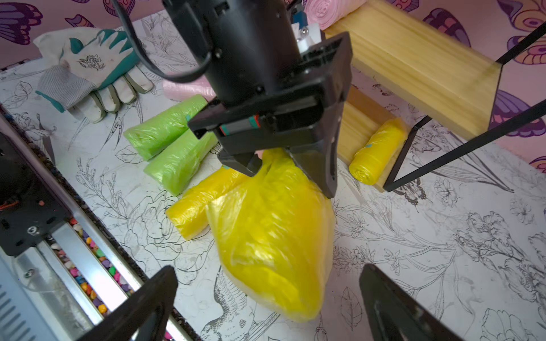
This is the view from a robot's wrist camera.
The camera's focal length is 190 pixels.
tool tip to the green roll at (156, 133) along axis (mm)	237
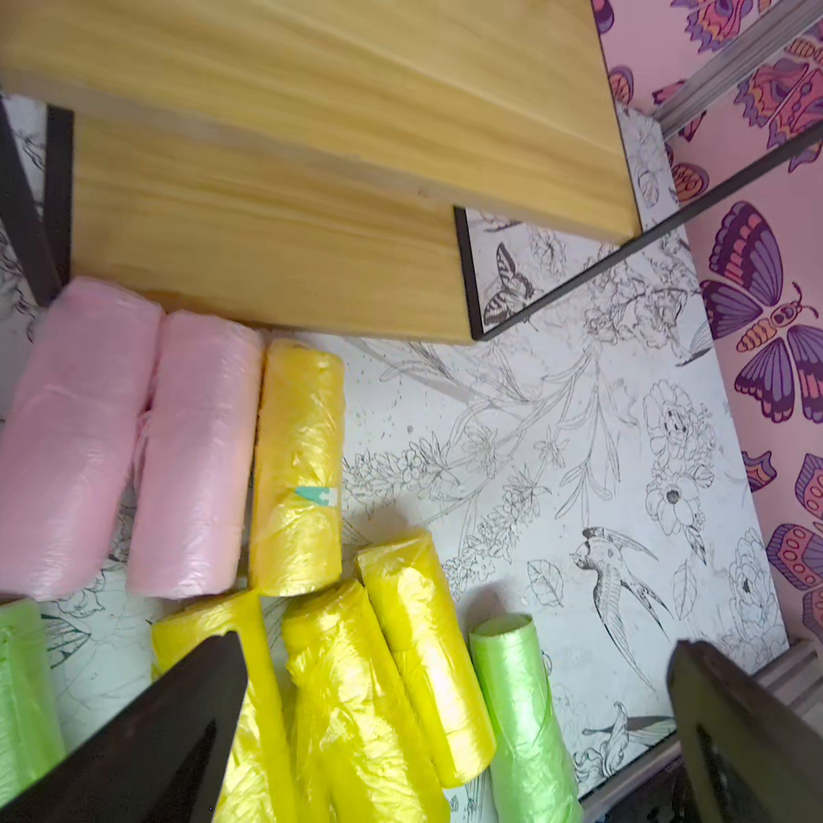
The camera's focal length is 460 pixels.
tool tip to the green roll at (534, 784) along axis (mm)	103
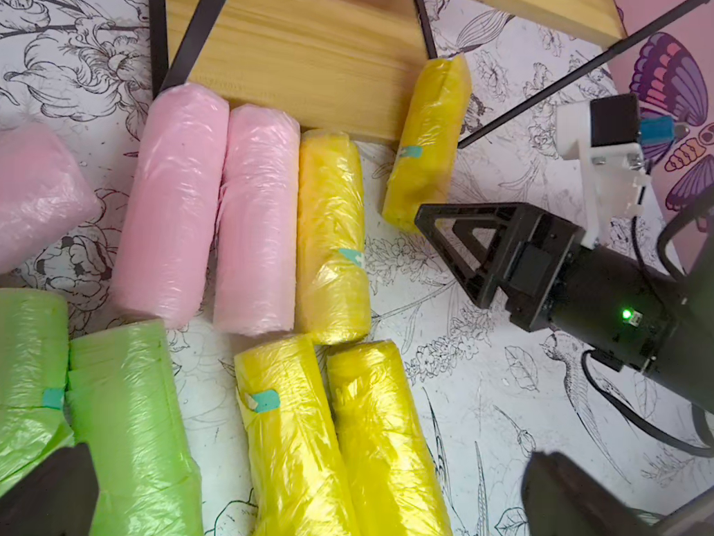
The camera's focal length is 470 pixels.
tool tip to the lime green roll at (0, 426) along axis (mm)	75
